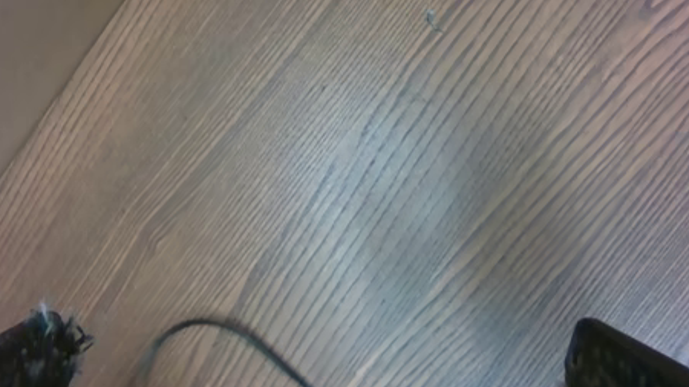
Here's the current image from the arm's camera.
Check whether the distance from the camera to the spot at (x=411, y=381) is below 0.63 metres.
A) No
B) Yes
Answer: B) Yes
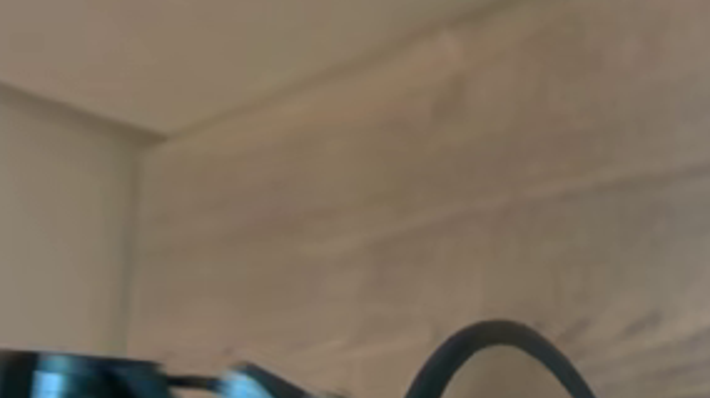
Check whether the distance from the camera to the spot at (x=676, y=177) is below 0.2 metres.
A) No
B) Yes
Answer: A) No
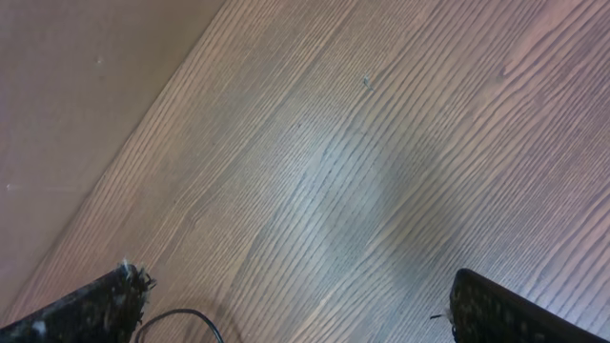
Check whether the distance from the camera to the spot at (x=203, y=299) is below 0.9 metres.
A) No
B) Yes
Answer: B) Yes
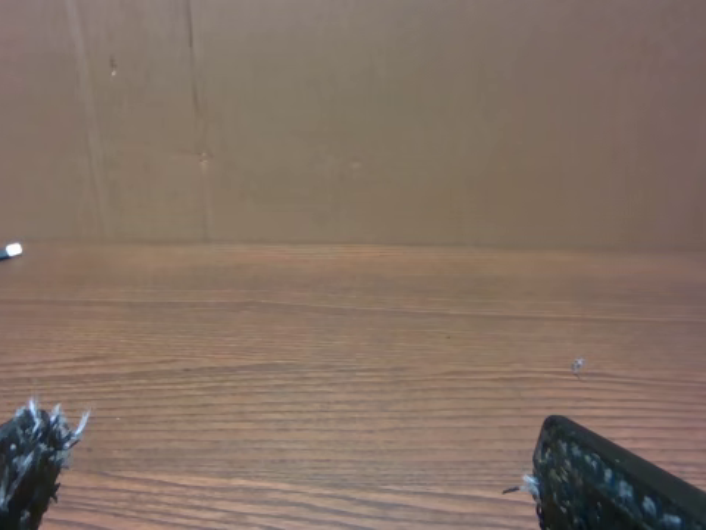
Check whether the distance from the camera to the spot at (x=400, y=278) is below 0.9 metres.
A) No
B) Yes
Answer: B) Yes
